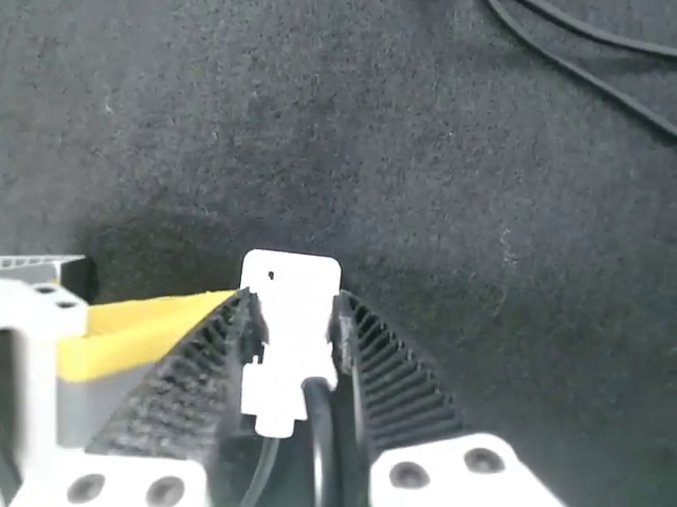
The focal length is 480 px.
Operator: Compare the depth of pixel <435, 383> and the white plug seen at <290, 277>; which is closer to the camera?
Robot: pixel <435, 383>
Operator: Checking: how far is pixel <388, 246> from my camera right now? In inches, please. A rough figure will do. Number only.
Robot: 6
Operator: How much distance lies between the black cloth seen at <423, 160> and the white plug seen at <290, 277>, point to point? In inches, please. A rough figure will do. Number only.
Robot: 2
